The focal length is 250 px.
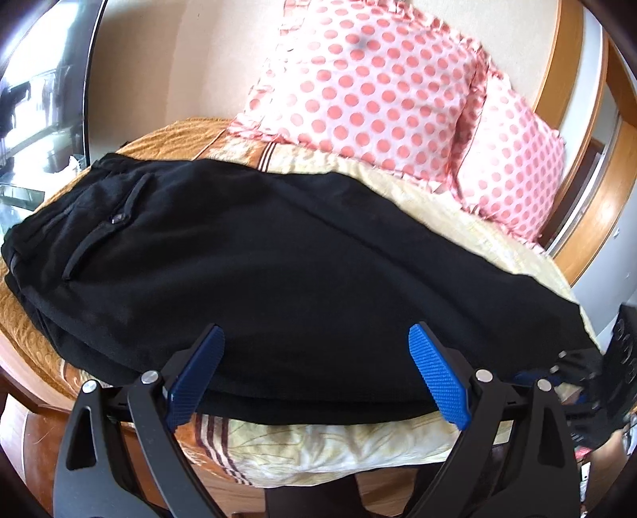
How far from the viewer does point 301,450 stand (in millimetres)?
96

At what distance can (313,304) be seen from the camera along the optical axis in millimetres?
155

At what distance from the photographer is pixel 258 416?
98 millimetres

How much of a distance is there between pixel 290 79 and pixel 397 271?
41.0 centimetres

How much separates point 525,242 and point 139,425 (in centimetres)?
80.3

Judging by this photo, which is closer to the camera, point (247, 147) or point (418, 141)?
point (247, 147)

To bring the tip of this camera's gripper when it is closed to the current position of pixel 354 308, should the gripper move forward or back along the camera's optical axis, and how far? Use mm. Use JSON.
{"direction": "forward", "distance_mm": 34}

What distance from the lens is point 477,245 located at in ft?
1.16

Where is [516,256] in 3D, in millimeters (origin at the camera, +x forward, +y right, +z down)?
(402, 433, -9)

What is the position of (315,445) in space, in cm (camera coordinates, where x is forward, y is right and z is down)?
(9.9, -0.1, 9.4)

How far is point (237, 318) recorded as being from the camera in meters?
0.13

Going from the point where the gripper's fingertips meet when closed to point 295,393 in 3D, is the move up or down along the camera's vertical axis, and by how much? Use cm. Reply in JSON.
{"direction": "down", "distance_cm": 3.1}

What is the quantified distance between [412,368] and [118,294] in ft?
0.61

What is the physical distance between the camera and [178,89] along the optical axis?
0.44m

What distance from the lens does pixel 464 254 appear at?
10.21 inches

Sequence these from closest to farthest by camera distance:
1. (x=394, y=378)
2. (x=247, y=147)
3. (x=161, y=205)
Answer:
1. (x=394, y=378)
2. (x=161, y=205)
3. (x=247, y=147)

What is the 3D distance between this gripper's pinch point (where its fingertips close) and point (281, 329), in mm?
21

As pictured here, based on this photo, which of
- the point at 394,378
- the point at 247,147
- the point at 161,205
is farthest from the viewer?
the point at 247,147

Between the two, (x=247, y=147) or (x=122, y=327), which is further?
(x=247, y=147)

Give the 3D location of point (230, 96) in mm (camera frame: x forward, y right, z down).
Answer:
(474, -214, -404)

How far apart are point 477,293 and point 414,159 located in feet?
1.10

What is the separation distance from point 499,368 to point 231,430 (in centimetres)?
21.6

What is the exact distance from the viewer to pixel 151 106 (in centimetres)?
45.8

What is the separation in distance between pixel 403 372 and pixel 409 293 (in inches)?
2.89

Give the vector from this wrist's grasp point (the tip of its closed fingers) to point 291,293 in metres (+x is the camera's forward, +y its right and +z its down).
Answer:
(0.025, -0.017, -0.014)

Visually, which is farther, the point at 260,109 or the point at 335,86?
the point at 260,109

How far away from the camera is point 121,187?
0.530 feet
